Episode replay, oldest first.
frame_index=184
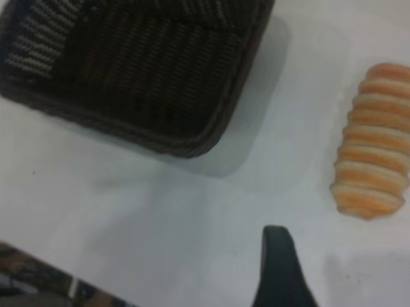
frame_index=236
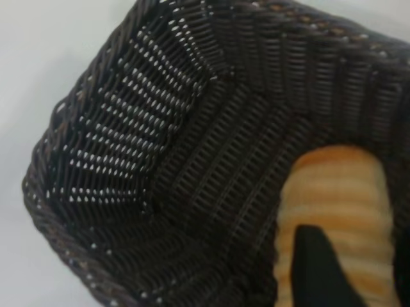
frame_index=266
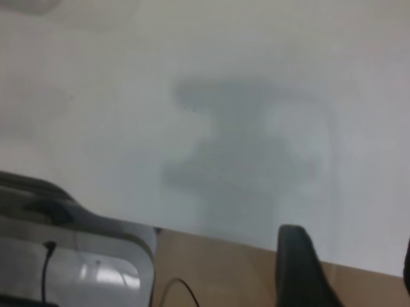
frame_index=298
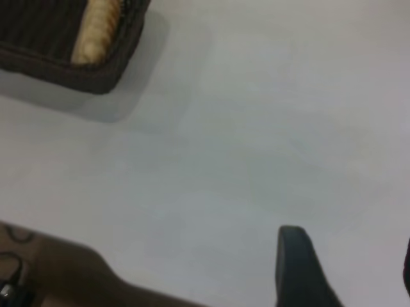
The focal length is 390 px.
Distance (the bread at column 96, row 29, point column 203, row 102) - 157 mm
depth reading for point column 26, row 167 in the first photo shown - 520 mm
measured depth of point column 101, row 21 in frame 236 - 418 mm
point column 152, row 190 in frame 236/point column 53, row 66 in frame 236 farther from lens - point column 53, row 66 in frame 236
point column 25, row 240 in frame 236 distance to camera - 387 mm
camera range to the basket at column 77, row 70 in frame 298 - 427 mm
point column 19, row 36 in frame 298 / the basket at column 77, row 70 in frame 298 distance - 168 mm
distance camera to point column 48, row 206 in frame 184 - 493 mm
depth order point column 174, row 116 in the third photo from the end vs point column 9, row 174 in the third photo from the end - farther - point column 9, row 174 in the third photo from the end
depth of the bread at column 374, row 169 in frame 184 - 343 mm
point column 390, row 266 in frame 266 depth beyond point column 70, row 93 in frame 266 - 61 mm
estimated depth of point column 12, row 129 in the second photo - 421 mm
